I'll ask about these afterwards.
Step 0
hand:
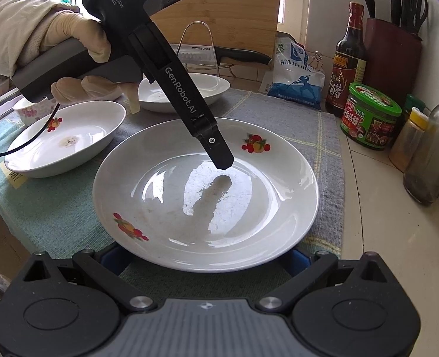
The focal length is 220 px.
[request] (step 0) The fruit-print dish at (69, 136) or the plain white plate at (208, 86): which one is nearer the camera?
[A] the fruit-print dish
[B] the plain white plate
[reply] A
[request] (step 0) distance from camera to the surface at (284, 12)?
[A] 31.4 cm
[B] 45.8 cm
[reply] B
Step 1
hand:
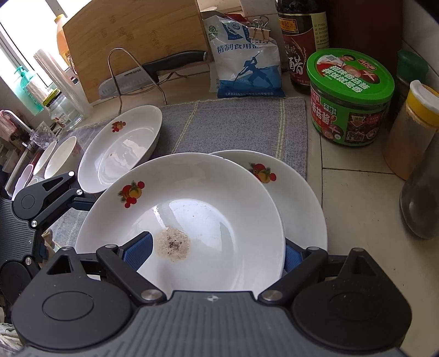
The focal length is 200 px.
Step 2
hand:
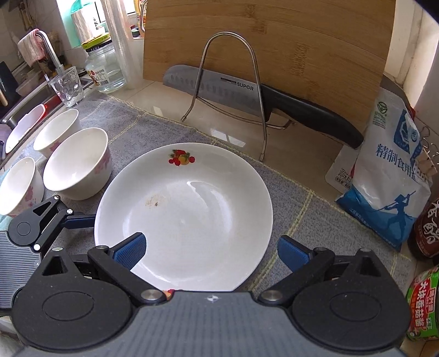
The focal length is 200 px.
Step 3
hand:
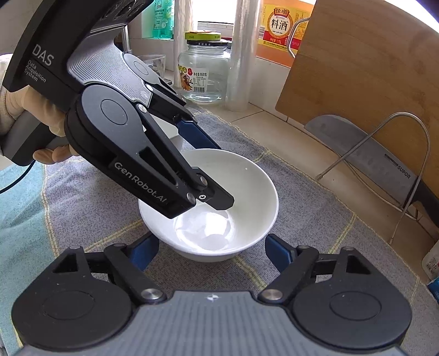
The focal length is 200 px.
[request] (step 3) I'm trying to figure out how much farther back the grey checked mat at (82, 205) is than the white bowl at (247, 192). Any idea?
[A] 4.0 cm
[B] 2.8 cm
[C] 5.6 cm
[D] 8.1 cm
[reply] B
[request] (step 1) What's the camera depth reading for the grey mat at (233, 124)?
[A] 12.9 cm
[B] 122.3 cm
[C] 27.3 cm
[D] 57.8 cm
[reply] C
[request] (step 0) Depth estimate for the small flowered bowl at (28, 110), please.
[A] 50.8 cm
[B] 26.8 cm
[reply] B
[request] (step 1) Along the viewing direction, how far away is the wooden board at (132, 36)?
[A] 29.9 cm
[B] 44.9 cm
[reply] A
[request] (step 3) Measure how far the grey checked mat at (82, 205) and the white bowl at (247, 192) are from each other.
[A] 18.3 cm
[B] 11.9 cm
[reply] A
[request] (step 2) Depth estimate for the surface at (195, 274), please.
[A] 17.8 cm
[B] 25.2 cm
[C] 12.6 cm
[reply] A
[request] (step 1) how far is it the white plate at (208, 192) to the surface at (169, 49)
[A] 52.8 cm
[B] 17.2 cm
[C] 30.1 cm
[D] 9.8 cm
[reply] C
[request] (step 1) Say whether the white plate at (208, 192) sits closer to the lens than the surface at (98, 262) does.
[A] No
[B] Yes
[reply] A
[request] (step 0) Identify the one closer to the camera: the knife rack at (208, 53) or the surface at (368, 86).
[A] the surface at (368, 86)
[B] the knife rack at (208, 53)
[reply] A
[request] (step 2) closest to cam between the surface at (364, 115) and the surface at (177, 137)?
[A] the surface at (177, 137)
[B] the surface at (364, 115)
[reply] B
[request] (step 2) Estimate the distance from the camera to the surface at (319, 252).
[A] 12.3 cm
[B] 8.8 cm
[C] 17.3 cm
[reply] B
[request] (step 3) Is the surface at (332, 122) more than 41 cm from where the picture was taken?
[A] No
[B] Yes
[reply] A
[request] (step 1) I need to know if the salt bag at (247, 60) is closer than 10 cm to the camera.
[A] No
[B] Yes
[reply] A
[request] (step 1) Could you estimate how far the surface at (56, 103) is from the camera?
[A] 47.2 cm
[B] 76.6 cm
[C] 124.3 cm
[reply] A
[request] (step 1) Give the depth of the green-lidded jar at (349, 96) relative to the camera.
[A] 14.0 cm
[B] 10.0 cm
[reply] A
